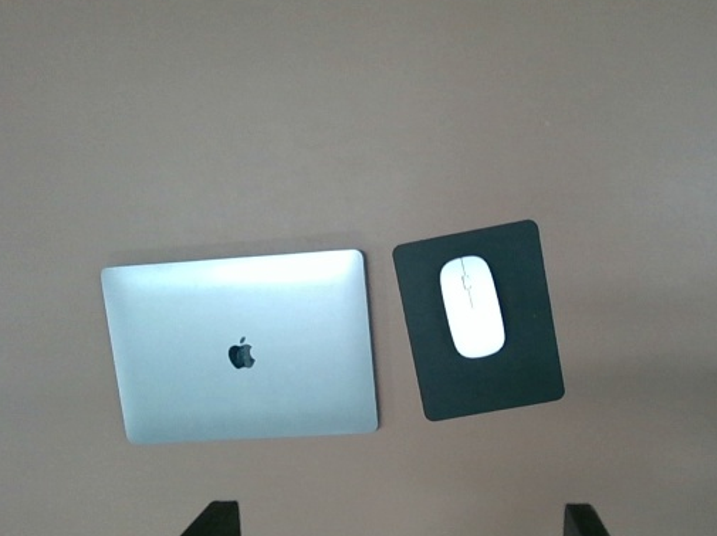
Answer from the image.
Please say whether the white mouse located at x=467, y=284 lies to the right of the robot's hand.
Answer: Yes
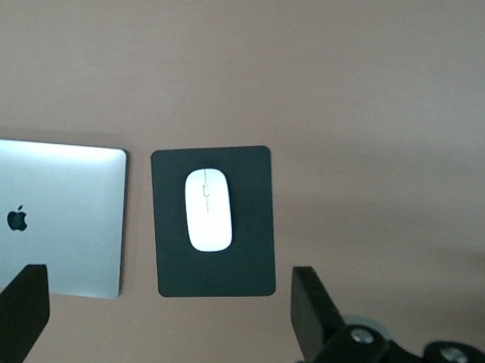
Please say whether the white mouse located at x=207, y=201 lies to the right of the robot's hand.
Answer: Yes
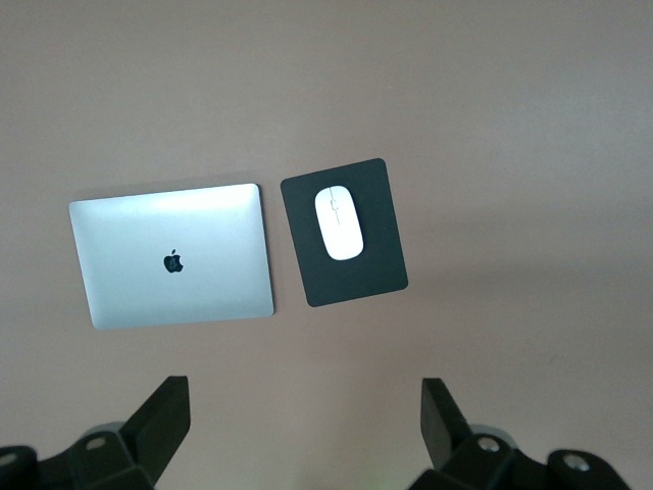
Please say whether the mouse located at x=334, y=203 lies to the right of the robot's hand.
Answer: Yes
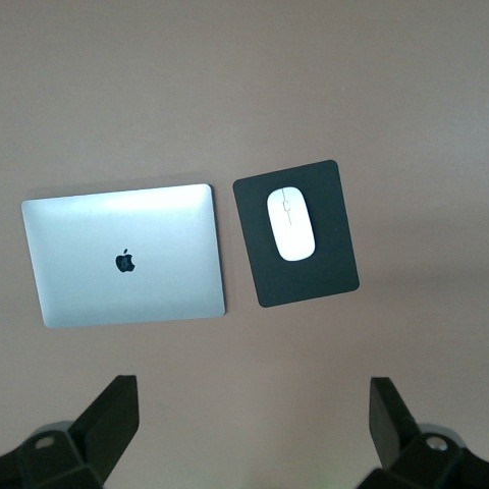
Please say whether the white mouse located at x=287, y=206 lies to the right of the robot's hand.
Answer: Yes
